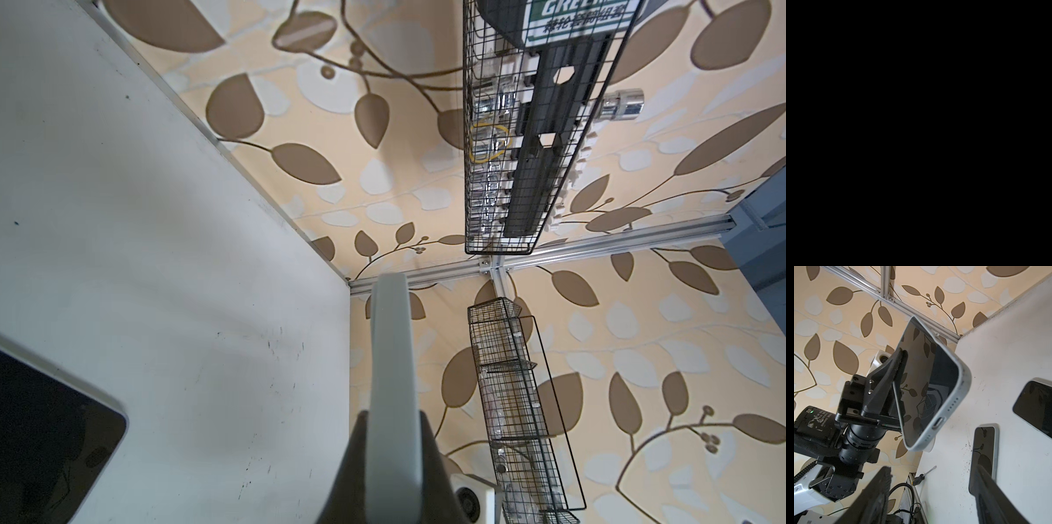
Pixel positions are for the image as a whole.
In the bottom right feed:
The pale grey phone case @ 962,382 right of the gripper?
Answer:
Yep.
